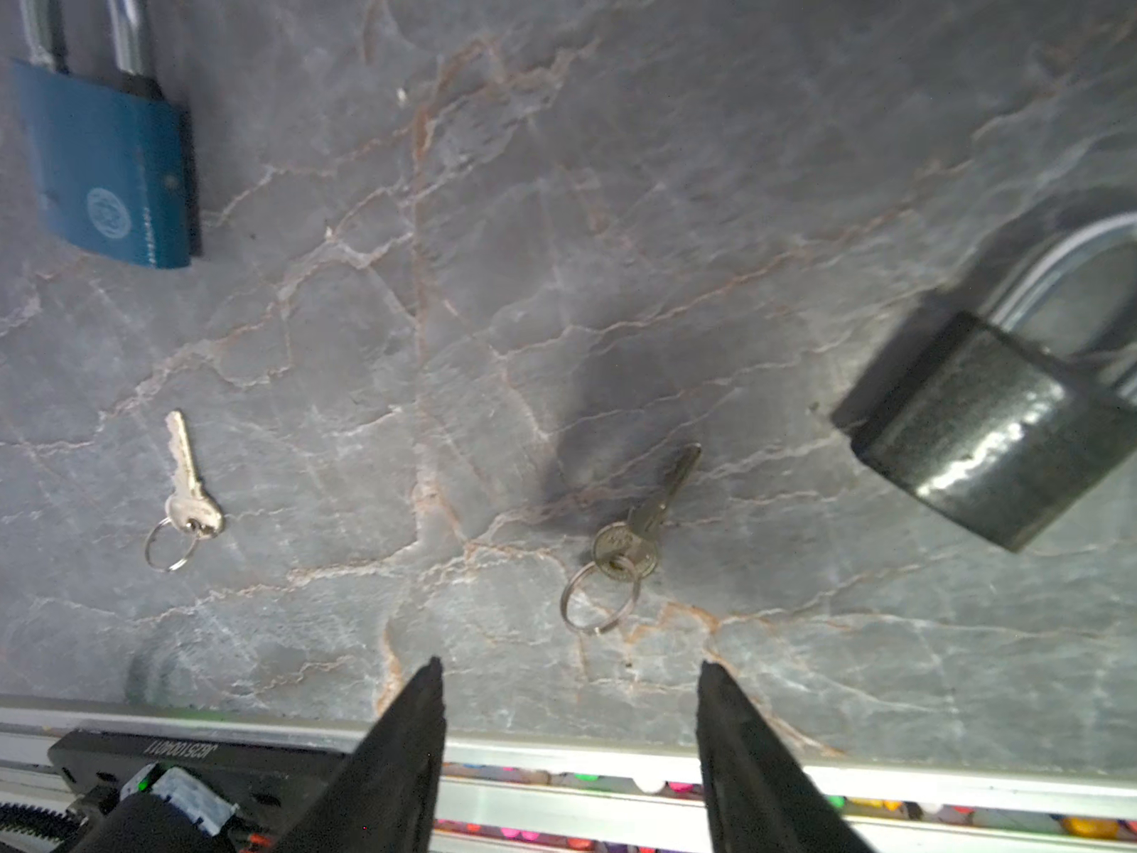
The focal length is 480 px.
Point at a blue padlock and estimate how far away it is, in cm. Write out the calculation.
Location: (108, 152)
Edges: (27, 138), (183, 128)
Apparent span = sqrt((183 - 27)^2 + (138 - 128)^2) = 156 px
Physical span ≈ 3.5 cm
Depth = focal length * physical span / apparent span = 480 * 3.5 / 156 = 10.8 cm
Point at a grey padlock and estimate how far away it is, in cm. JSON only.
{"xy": [999, 431], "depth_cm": 7.7}
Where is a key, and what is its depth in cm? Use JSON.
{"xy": [629, 537], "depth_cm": 11.7}
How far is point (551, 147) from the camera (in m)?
0.09
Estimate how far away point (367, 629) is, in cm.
15.7
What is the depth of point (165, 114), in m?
0.11
